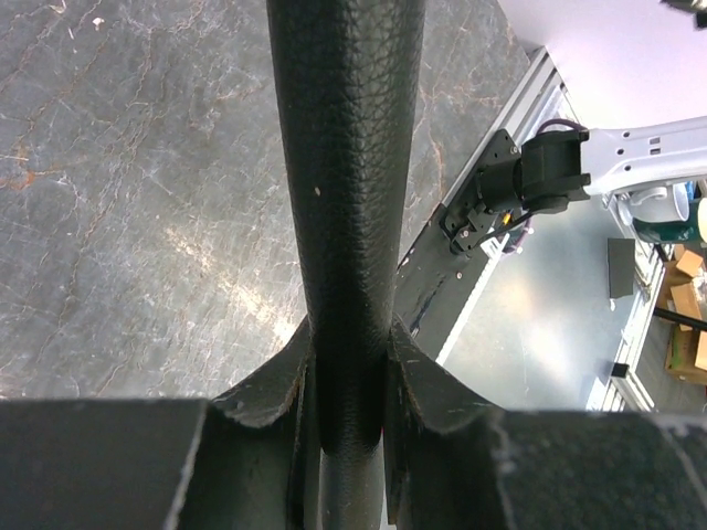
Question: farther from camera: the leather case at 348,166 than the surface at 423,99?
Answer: No

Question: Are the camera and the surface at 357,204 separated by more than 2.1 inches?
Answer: Yes

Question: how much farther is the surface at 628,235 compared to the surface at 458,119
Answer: Roughly 11 inches.

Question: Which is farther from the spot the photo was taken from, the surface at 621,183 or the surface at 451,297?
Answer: The surface at 451,297 is more distant.

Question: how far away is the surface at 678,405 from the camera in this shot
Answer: I'd say 115 inches.

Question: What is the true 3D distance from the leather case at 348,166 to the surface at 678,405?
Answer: My estimate is 146 inches.

